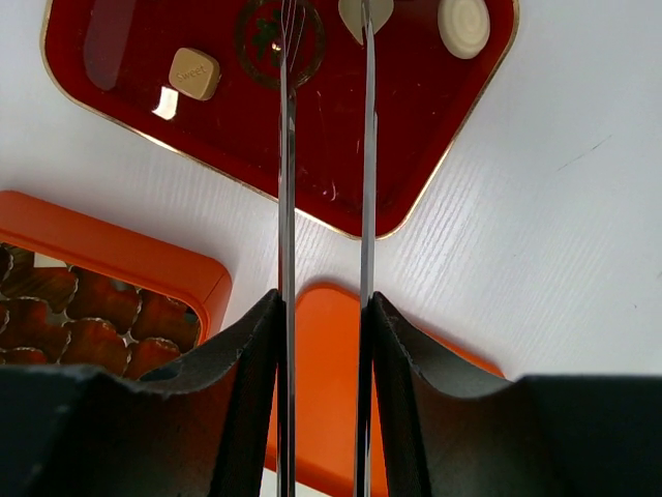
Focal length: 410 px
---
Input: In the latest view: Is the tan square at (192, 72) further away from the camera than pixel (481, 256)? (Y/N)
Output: N
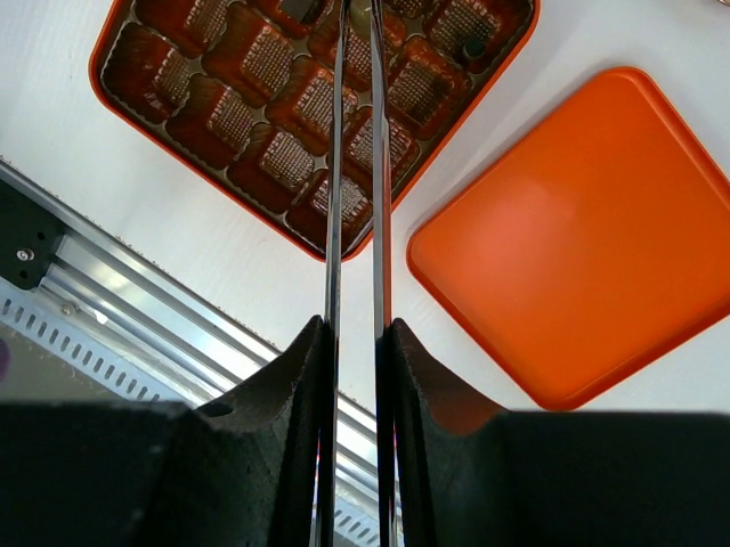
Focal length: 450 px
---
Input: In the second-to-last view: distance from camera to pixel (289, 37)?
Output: ~238 mm
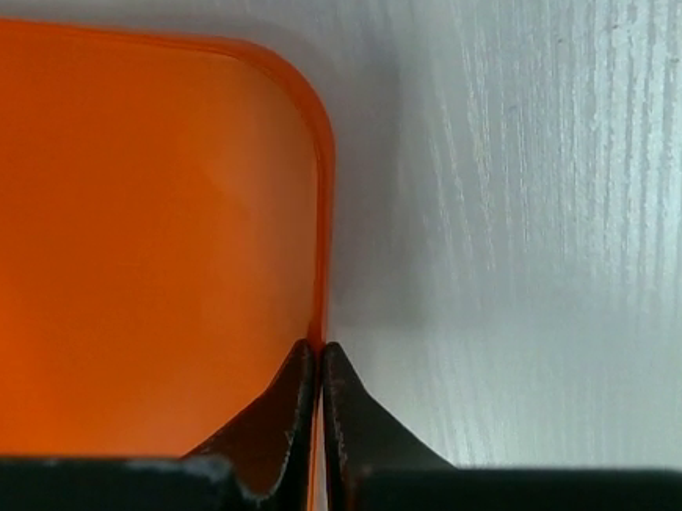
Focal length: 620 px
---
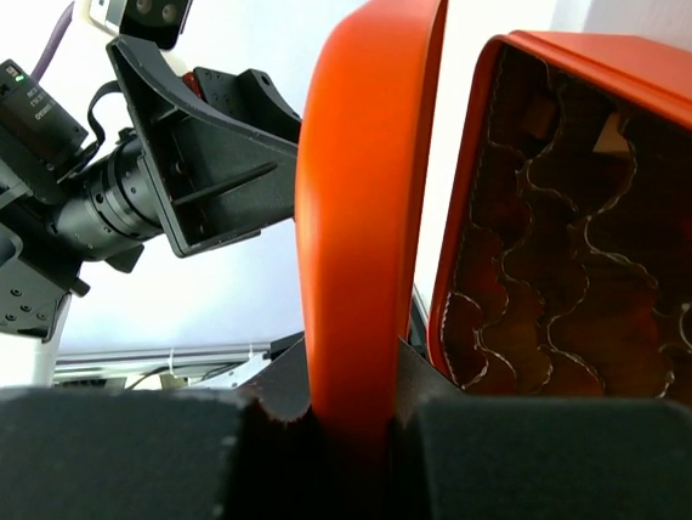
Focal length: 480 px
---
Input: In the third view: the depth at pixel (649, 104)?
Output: ~122 mm
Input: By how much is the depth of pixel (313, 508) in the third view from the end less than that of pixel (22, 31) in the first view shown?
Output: 157 mm
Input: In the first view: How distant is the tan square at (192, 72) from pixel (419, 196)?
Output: ~155 mm
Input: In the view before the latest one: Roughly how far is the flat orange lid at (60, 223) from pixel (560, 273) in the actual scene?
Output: ~123 mm
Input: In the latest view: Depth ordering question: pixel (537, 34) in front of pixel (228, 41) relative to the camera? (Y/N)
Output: Y
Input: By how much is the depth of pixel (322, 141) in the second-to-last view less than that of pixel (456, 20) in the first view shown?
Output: 89 mm
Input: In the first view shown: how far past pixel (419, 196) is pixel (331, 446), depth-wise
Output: ~102 mm
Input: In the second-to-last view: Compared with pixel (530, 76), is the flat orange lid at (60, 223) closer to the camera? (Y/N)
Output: N
